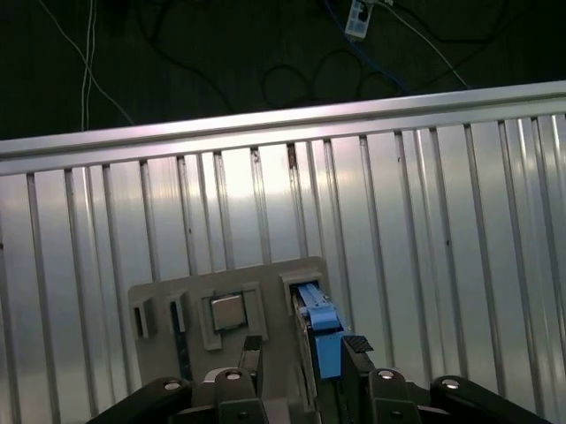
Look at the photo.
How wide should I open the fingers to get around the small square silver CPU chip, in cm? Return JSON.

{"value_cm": 3.2}

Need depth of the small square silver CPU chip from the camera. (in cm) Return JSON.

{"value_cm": 35.7}

